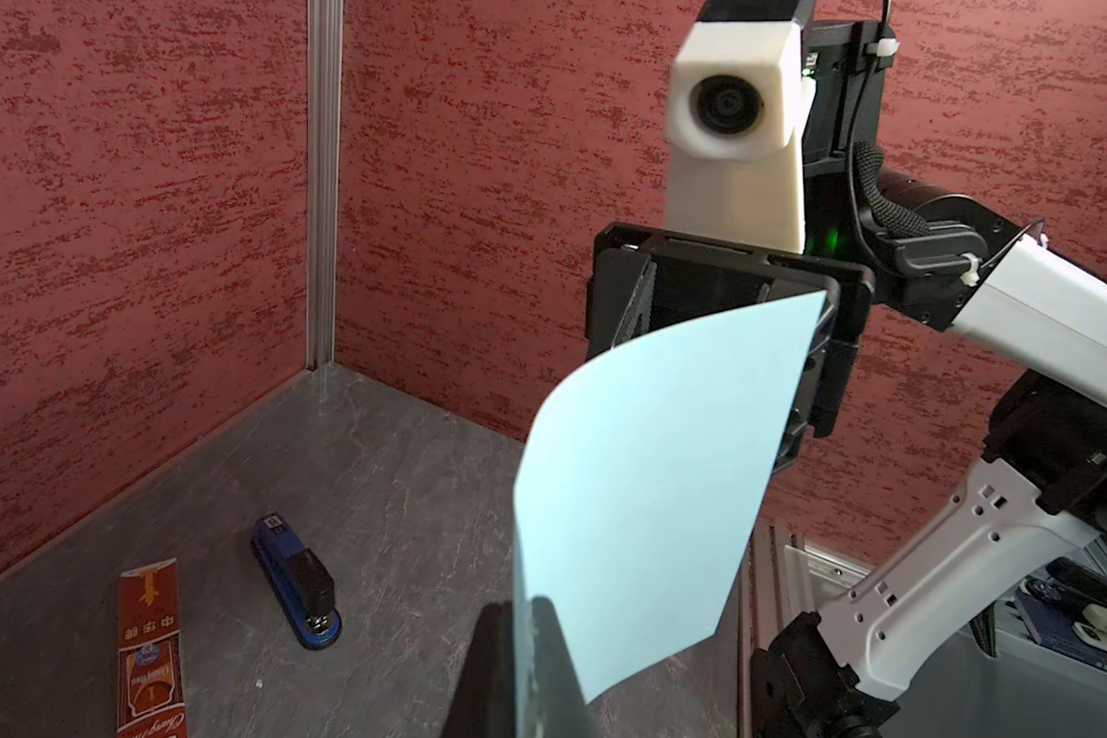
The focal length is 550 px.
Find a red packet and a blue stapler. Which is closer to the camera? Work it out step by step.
Red packet: pixel (151, 701), depth ≈ 46.2 cm
Blue stapler: pixel (297, 575), depth ≈ 54.7 cm
Depths: 46.2 < 54.7
Closer to the camera: red packet
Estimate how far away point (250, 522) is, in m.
0.652
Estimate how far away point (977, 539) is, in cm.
38.3
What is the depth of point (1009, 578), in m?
0.379
